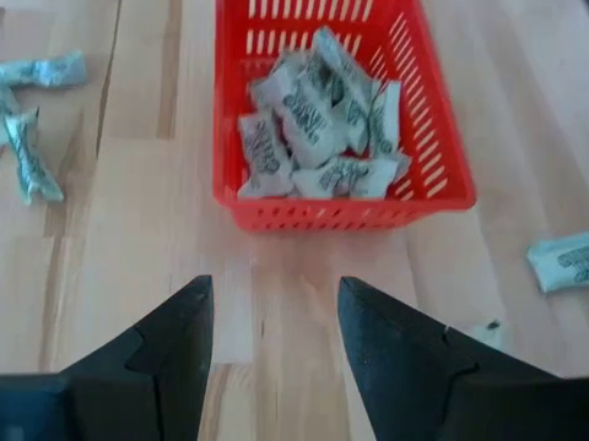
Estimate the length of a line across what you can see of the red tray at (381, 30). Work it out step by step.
Actual size ≈ 11.4 cm
Edges: (214, 115), (453, 115)
Apparent size = 453 − 214 = 239 px
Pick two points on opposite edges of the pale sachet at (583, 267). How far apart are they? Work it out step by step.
Actual size ≈ 2.8 cm
Edges: (577, 235), (587, 286)
Apparent size = √((587 − 577)² + (286 − 235)²) = 52 px
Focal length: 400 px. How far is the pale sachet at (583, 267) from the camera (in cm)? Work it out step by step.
Depth = focal length × actual size ÷ apparent size = 400 × 2.8 ÷ 52 = 21.5 cm
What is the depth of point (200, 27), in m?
0.283
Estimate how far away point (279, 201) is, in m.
0.164
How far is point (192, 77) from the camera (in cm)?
26.3
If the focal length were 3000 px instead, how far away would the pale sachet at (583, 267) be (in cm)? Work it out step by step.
Depth = focal length × actual size ÷ apparent size = 3000 × 2.8 ÷ 52 = 161.5 cm
